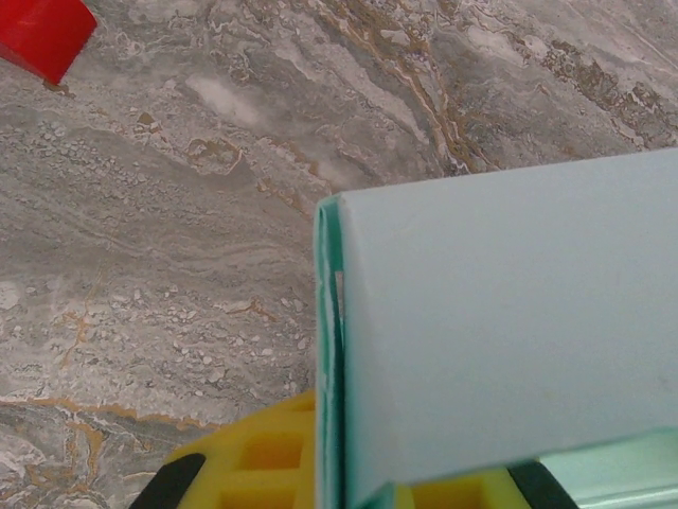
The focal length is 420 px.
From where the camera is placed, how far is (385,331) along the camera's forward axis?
0.238 ft

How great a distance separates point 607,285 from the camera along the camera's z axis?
77 millimetres

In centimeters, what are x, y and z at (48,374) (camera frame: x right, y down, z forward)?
(-11.0, 4.4, 15.2)

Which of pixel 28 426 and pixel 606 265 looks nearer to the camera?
pixel 606 265

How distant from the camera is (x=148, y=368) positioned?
16.4cm

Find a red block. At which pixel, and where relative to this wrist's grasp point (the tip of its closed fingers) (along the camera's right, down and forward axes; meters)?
(42, 32), offset (-0.112, -0.117, 0.058)

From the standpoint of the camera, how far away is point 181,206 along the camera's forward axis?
0.570 feet

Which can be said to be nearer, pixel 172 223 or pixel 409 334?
pixel 409 334

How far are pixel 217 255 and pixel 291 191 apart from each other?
0.143ft

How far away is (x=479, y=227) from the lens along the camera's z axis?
88 mm

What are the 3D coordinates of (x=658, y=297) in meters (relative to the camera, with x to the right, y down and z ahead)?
(0.058, 0.008, 0.076)

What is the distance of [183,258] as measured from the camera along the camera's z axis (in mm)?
172

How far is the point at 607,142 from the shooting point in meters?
0.258

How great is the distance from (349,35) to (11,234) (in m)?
0.171

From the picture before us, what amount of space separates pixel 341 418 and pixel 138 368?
4.71 inches

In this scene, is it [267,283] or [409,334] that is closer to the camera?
[409,334]

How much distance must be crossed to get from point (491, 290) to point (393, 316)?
0.062 ft

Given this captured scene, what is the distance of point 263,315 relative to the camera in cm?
18.0
